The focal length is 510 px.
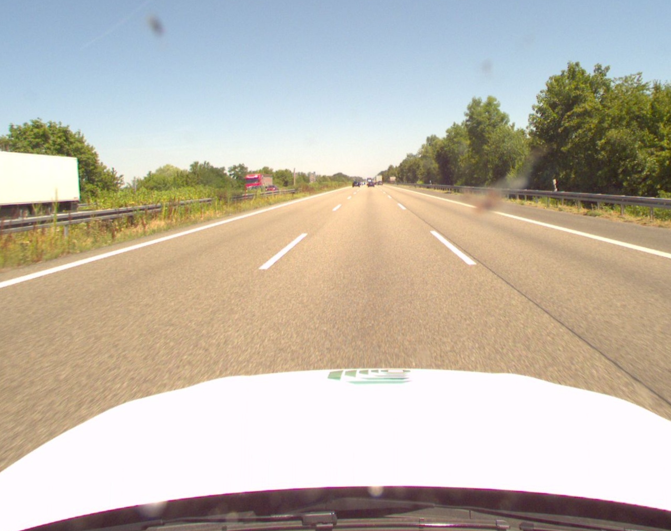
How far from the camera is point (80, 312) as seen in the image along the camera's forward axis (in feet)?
21.3

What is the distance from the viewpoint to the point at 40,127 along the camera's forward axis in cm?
5259

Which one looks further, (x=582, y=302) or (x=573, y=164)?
(x=573, y=164)

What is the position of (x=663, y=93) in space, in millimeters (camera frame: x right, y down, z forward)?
(15819, -8121, 22884)

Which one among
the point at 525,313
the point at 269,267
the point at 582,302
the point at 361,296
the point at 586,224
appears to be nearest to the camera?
the point at 525,313

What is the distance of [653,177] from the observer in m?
22.4

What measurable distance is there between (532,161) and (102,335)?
40102 millimetres

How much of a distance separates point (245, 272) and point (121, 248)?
528 cm

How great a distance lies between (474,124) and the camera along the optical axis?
49.3 metres

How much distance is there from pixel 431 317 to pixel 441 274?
97.7 inches

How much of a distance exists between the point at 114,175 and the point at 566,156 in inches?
2014

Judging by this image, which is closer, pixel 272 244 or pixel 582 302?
pixel 582 302

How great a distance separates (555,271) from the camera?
804cm

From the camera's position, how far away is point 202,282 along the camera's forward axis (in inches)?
319

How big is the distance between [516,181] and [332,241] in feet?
100

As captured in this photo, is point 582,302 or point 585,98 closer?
point 582,302

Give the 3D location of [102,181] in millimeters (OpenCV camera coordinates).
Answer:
(-27696, -10040, 61427)

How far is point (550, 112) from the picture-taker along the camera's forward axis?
3290cm

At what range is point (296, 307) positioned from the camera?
6.40 metres

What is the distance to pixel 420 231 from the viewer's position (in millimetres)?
14875

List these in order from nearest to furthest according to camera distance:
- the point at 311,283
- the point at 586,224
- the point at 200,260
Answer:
the point at 311,283 → the point at 200,260 → the point at 586,224

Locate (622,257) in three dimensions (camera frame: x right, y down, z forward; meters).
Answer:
(5.31, -0.16, 9.31)

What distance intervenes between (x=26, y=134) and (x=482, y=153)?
45704 millimetres
